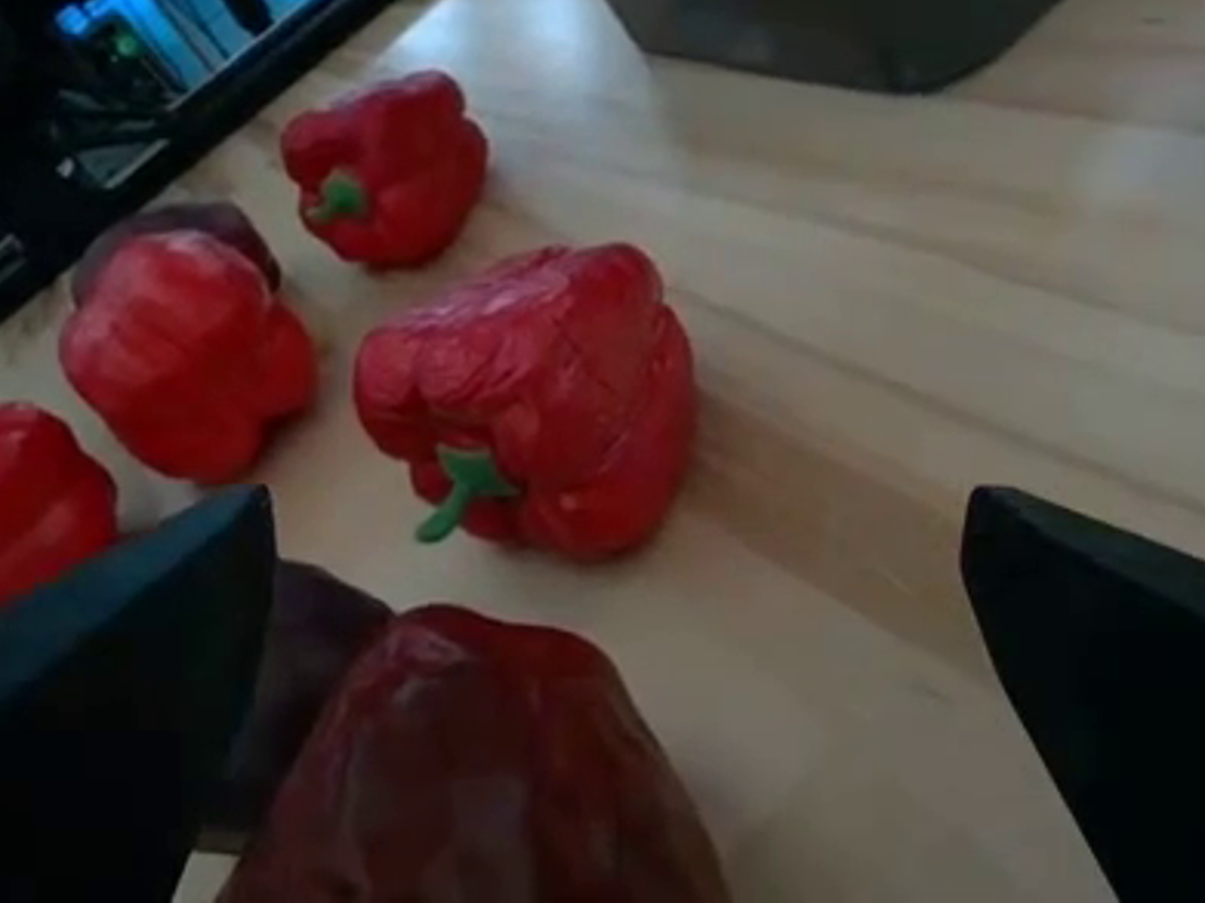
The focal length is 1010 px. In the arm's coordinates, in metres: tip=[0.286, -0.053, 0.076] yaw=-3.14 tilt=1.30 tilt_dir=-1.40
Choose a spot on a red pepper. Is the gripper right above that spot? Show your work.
Red pepper: pixel (380, 152)
Where the gripper would land: (891, 863)
Gap right in the image ≈ -0.102 m
Gap up in the image ≈ 0.255 m
Image right, in the arm's axes = (cos(yaw), sin(yaw)) = (cos(-3.14), sin(-3.14)) = (-1.000, -0.002)
Image up, in the arm's axes = (-sin(yaw), cos(yaw)) = (0.002, -1.000)
Move = gap right × image right + gap up × image up = -0.102 × (-1.000, -0.002) + 0.255 × (0.002, -1.000) = (0.103, -0.255) m
Goal = tip + move = (0.286, -0.053) + (0.103, -0.255) = (0.389, -0.308) m
Distance to move = √(0.103² + (-0.255)²) = 0.275 m
Lined up (within 0.02 m)? 0.275 ≥ 0.02, so no
